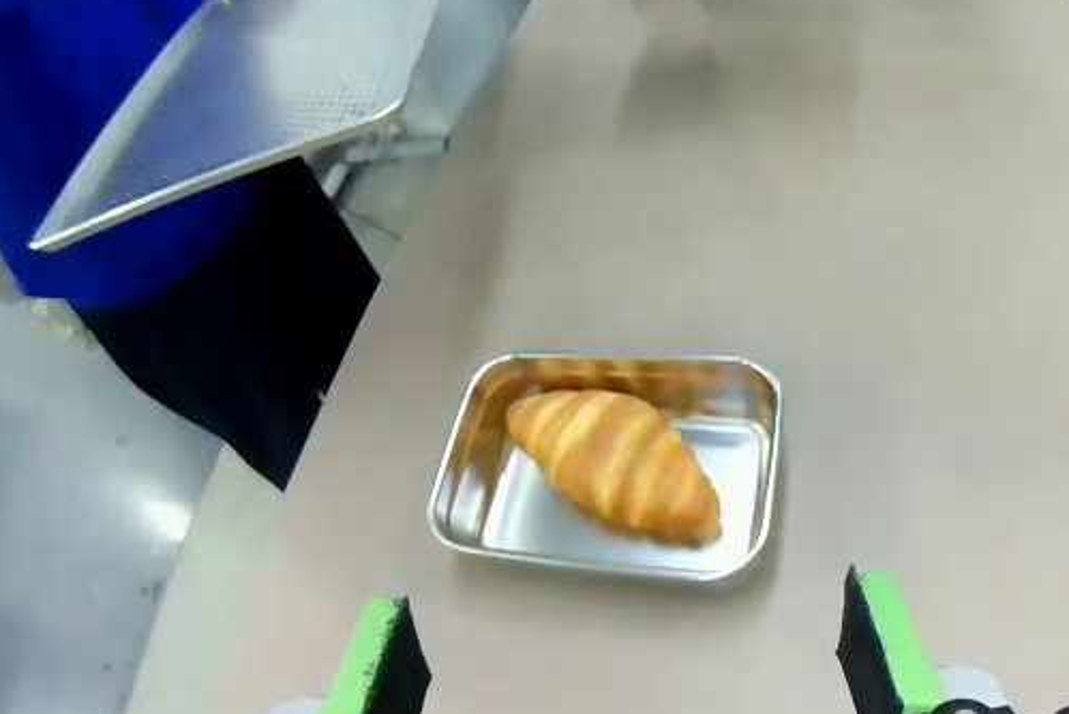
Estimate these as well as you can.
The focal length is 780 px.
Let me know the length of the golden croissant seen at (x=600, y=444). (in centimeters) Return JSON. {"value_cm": 11.9}
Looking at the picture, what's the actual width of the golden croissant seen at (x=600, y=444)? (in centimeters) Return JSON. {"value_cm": 6.8}
